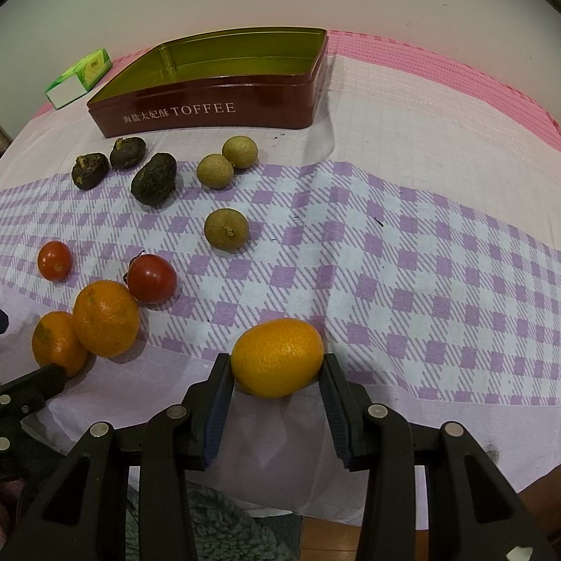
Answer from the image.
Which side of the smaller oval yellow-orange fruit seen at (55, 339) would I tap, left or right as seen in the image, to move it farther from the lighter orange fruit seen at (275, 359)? right
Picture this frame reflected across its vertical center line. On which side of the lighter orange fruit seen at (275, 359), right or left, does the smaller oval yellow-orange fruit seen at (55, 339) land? right
